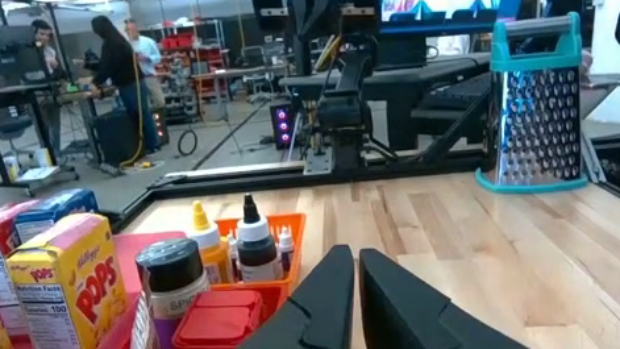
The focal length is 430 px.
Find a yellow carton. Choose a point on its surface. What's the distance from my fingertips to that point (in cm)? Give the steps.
Where the fingertips would meet: pixel (355, 264), depth ≈ 11.0 cm
Yellow carton: pixel (62, 265), depth ≈ 30.0 cm
Ahead = object depth - fingertip depth = 30.0 - 11.0 = 19.0 cm
Right of the fingertips ≈ -19.0 cm
Down from the fingertips ≈ 3.4 cm
Distance = √(ahead² + right² + down²) = √(19.0² + (-19.0)² + 3.4²) = 27.1 cm
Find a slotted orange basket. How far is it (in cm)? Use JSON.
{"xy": [292, 220], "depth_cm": 48.6}
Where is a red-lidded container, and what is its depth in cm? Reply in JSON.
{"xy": [223, 318], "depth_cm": 26.1}
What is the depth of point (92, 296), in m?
0.33
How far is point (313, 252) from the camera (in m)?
0.49
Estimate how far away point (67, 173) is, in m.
3.84
